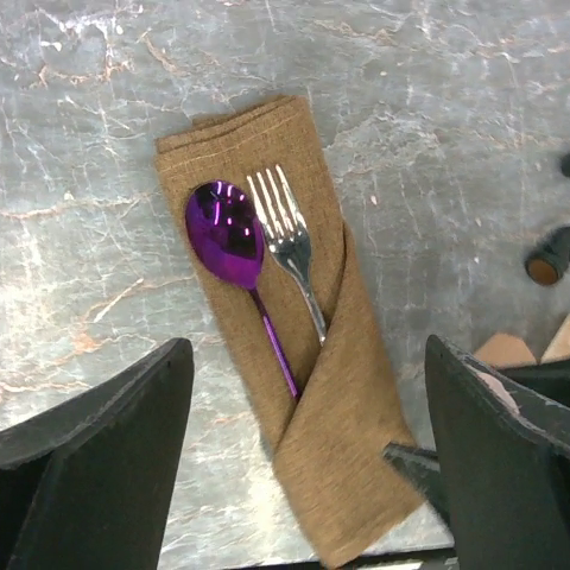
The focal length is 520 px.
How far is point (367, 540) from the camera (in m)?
0.29
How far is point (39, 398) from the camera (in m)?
0.27
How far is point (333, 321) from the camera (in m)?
0.28
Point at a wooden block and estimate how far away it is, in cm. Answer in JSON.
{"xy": [506, 343], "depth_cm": 32.1}
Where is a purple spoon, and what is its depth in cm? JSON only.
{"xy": [222, 225], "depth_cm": 25.0}
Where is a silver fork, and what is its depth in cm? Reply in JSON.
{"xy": [282, 220], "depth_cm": 27.2}
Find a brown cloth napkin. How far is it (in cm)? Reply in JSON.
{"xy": [328, 434], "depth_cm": 28.7}
